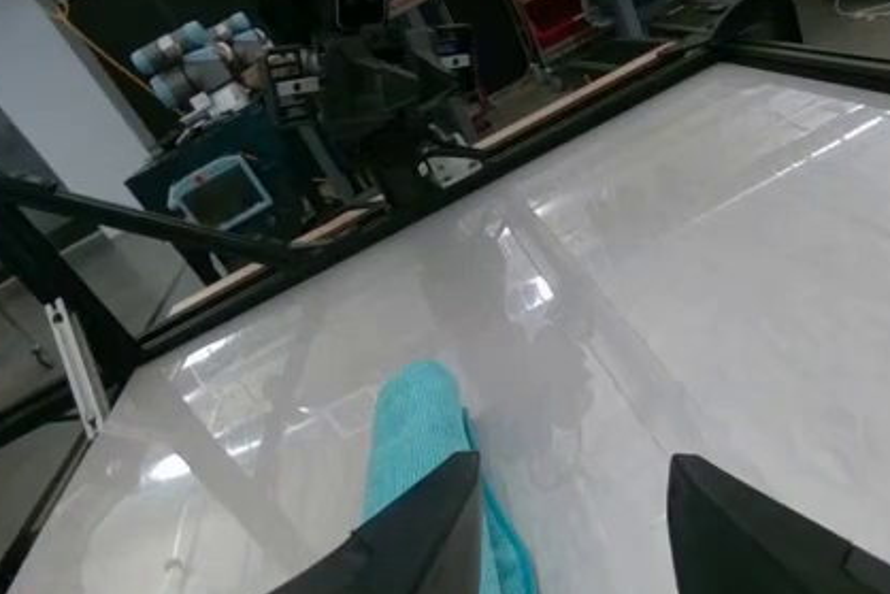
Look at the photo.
> In this picture, how far from the camera is the towel at <414, 441>? Report lengths in centimeters. Roughly is fine.
Close to 34cm.
> How far is the towel at <414, 441> displaced sideways from the gripper fingers? Report lengths in centimeters. Roughly is fine.
Approximately 6cm to the left.
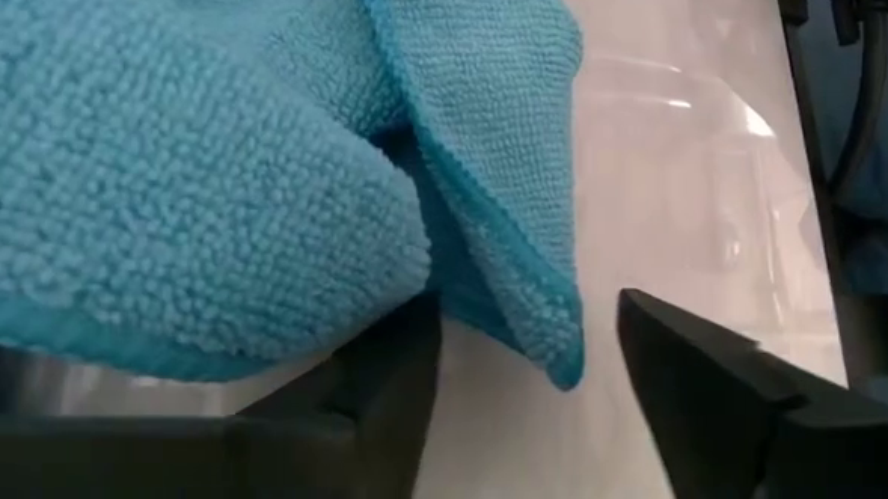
> In this picture, how far from the camera is the towel at <297, 243>? Report lengths in centimeters. Roughly is fine.
Close to 6cm.
> How far is the towel at <297, 243> displaced sideways from the gripper fingers? Report lengths in centimeters. Roughly is fine.
Approximately 3cm to the left.
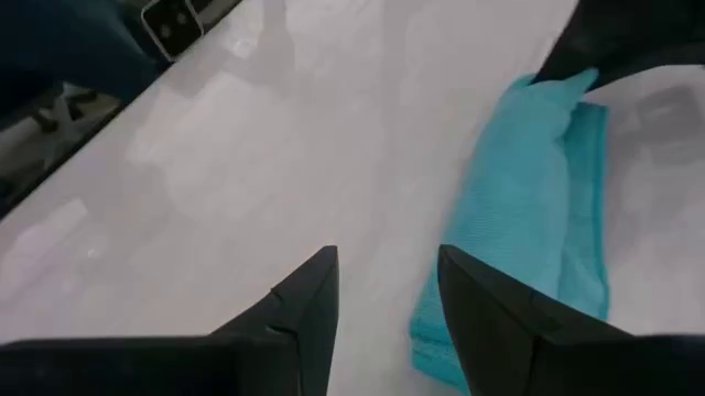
> In this picture, how far from the camera is the towel at <541, 198>? Report lengths in centimeters. Roughly is fine.
Close to 18cm.
> How far is the towel at <541, 198> displaced sideways from the gripper fingers? Report lengths in centimeters. Roughly is fine.
Approximately 8cm to the right.
